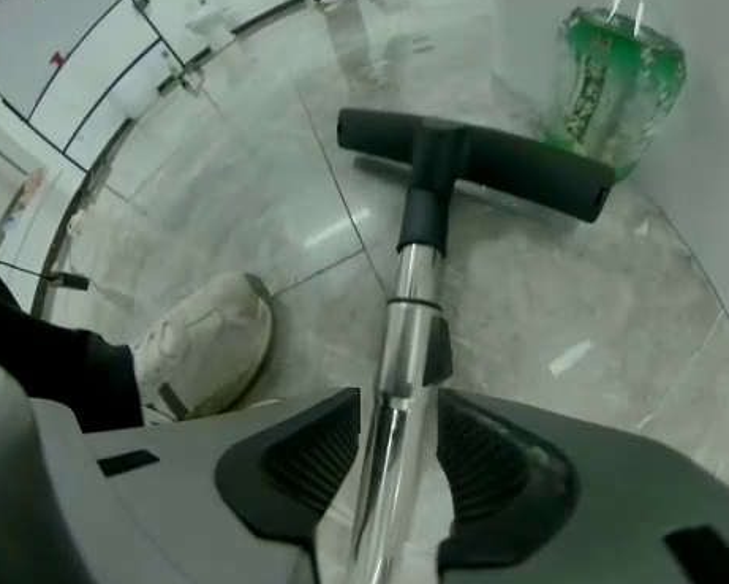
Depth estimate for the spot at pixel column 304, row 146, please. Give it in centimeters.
about 31.6 centimeters

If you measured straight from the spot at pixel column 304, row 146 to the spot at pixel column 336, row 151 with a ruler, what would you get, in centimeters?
about 6.5 centimeters

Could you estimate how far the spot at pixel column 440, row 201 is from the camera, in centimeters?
about 16.3 centimeters

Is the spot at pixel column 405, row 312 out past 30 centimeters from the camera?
no

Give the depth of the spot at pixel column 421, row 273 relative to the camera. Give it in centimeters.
about 15.1 centimeters

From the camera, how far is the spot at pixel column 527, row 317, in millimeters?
about 157 millimeters

